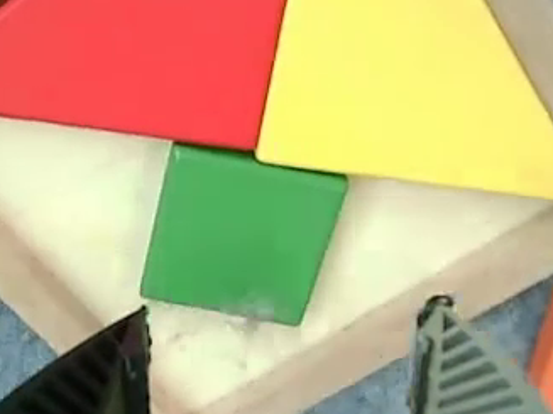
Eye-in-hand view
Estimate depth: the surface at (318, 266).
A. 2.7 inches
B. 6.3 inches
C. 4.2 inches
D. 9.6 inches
B. 6.3 inches
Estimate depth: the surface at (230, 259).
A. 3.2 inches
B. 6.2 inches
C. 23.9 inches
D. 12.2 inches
B. 6.2 inches
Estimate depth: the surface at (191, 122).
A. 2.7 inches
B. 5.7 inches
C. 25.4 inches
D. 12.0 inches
B. 5.7 inches
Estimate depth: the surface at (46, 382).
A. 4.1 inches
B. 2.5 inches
A. 4.1 inches
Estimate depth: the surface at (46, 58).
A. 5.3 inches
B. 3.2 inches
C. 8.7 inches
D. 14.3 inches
A. 5.3 inches
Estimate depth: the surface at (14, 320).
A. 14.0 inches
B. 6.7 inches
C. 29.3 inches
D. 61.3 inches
B. 6.7 inches
